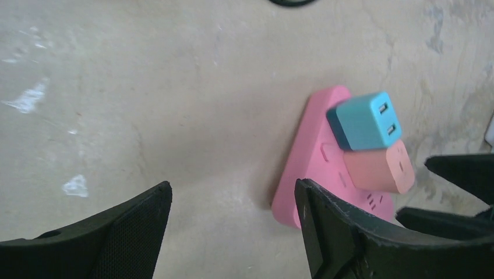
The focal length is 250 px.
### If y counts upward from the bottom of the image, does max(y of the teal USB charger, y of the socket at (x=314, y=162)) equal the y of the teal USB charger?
Yes

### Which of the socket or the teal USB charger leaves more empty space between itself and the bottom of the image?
The teal USB charger

